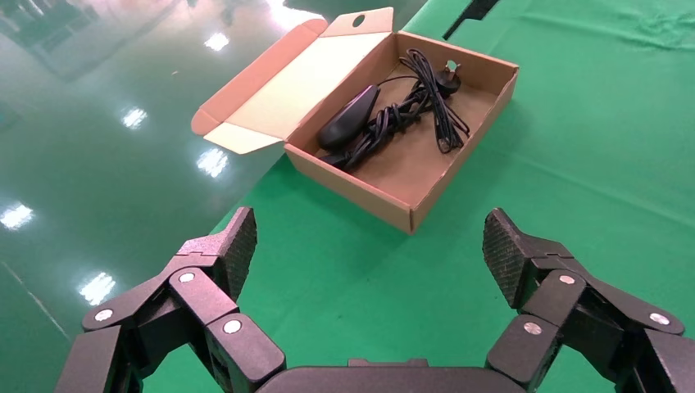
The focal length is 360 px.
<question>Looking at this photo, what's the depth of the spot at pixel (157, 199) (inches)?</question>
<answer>The spot at pixel (157, 199) sits about 19.6 inches away.</answer>
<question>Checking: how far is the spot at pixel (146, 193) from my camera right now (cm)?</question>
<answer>It's roughly 50.6 centimeters from the lens.</answer>
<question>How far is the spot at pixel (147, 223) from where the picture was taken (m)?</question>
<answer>0.479 meters from the camera.</answer>
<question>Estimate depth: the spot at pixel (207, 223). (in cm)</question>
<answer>Maybe 46.1 centimeters.</answer>
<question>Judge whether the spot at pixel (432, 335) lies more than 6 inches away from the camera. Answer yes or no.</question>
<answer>Yes</answer>
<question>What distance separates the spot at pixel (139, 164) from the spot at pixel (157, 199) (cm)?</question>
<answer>That's roughly 8.6 centimeters.</answer>
